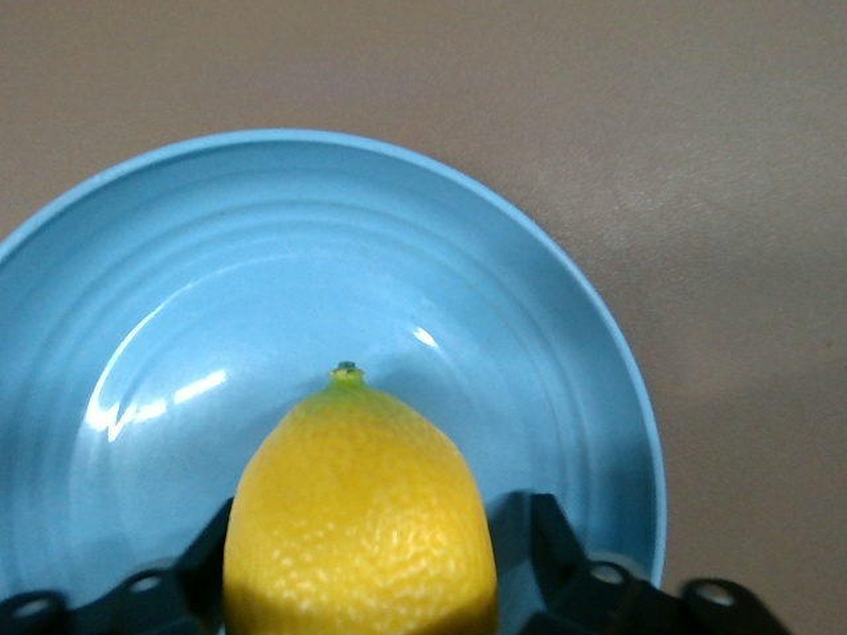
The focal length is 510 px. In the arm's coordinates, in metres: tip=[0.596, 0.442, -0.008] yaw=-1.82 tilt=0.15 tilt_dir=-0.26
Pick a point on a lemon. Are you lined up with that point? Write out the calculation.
Lemon: pixel (357, 535)
Going straight down, the gripper lands at: (393, 505)
Offset right in the picture ≈ -0.003 m
Offset up in the picture ≈ 0.017 m (as if seen from straight overhead; perspective puts the point's pixel below the landing spot)
Picture right, in the arm's axes = (cos(yaw), sin(yaw)) = (cos(-1.82), sin(-1.82)) = (-0.247, -0.969)
Picture up, in the arm's axes = (-sin(yaw), cos(yaw)) = (0.969, -0.247)
Move = offset right · picture right + offset up · picture up = -0.003 · (-0.247, -0.969) + 0.017 · (0.969, -0.247) = (0.017, -0.001) m
New position = tip + move = (0.596, 0.442) + (0.017, -0.001) = (0.613, 0.441) m
Length of the move = √(0.017² + (-0.001)²) = 0.017 m
Lined up (within 0.02 m)? 0.017 < 0.02, so yes
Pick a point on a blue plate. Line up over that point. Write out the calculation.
Blue plate: pixel (183, 294)
Going straight down, the gripper lands at: (393, 505)
Offset right in the picture ≈ -0.058 m
Offset up in the picture ≈ 0.067 m
Picture right, in the arm's axes = (cos(yaw), sin(yaw)) = (cos(-1.82), sin(-1.82)) = (-0.247, -0.969)
Picture up, in the arm's axes = (-sin(yaw), cos(yaw)) = (0.969, -0.247)
Move = offset right · picture right + offset up · picture up = -0.058 · (-0.247, -0.969) + 0.067 · (0.969, -0.247) = (0.079, 0.040) m
New position = tip + move = (0.596, 0.442) + (0.079, 0.040) = (0.675, 0.482) m
Length of the move = √(0.079² + 0.040²) = 0.089 m
Lined up before moving (within 0.02 m)? 0.089 ≥ 0.02, so no
